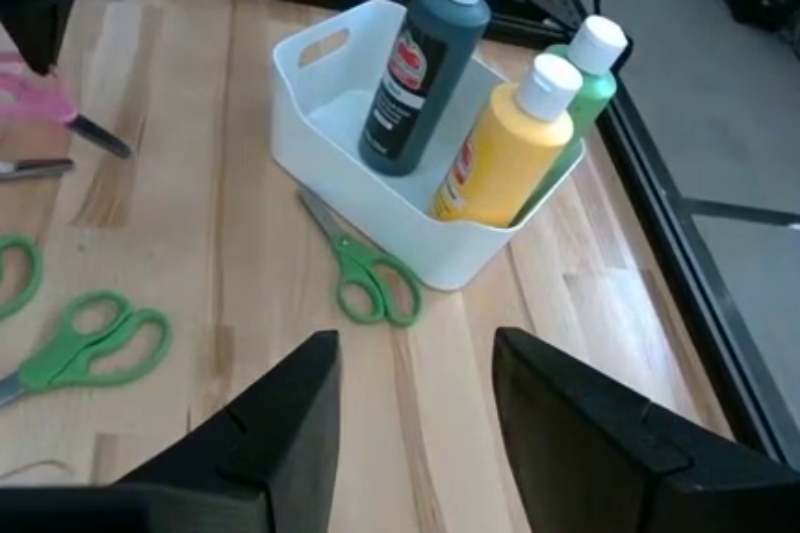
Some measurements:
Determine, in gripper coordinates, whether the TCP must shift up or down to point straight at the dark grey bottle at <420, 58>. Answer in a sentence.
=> In the tool frame, pointing straight at the dark grey bottle at <420, 58> requires the gripper to move up.
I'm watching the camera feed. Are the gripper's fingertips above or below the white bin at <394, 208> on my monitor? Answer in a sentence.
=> In the image, the gripper's fingertips are below the white bin at <394, 208>.
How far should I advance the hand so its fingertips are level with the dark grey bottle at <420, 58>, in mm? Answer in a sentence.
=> The forward distance from the fingertips along the gripper's axis to the dark grey bottle at <420, 58> is 303 millimetres.
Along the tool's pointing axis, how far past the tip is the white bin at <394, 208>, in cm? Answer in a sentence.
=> Measured along the approach axis, the fingertips are short of the white bin at <394, 208> by 28 centimetres.
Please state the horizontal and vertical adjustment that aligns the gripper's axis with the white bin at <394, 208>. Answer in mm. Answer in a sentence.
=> In the end effector's frame, pointing the fingers straight at the white bin at <394, 208> calls for a shift of 5 millimetres to the right and 46 millimetres down.
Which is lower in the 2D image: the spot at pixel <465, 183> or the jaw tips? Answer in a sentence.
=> The jaw tips are lower in the 2D image.
